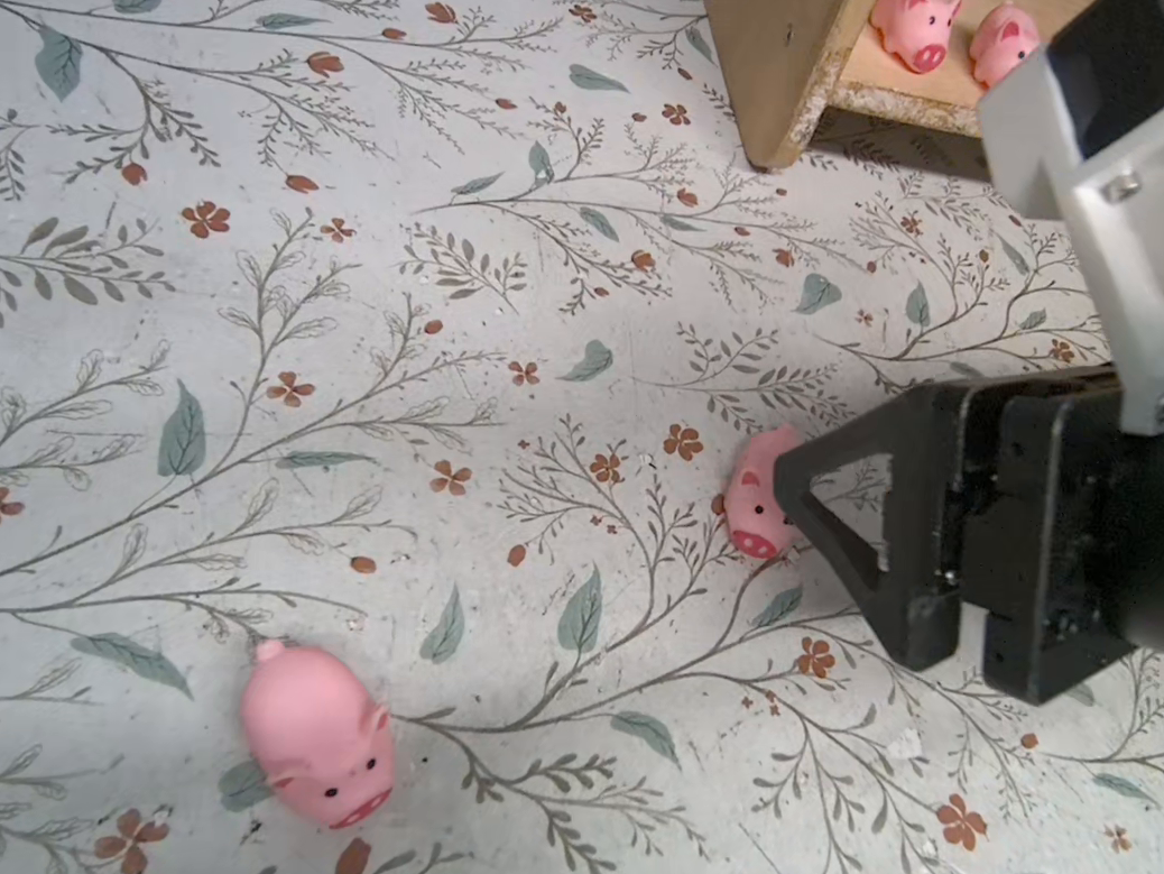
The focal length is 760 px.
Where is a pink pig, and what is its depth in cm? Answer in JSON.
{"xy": [316, 726], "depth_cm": 19.8}
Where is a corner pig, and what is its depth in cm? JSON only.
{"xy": [915, 15], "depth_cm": 35.2}
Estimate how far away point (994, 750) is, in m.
0.29
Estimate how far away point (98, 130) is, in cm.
29.0
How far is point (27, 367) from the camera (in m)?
0.24
